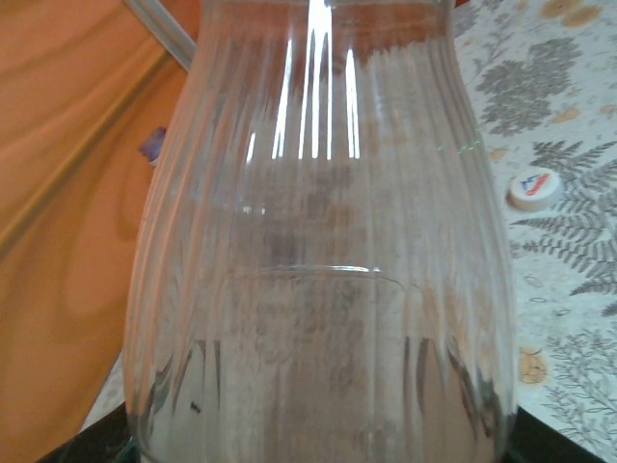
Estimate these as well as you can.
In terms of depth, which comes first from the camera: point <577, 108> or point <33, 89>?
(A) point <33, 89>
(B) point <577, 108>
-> B
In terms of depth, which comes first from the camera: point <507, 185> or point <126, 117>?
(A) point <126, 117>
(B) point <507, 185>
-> B
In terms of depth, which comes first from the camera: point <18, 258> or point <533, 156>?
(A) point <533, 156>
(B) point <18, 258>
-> A
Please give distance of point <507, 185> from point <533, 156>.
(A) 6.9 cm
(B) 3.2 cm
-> B
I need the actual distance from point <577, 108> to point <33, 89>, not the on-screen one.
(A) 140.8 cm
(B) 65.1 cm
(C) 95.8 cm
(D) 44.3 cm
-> B
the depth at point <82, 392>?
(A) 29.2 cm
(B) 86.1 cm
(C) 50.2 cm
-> C
